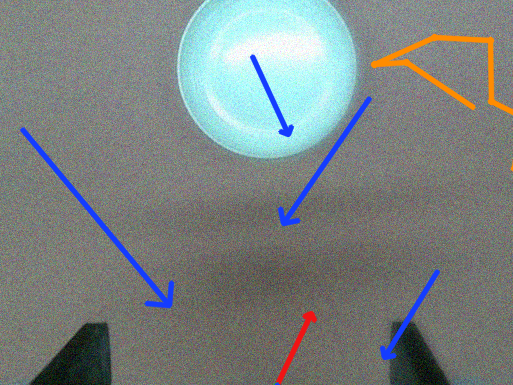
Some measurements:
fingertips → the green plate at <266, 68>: 41 centimeters
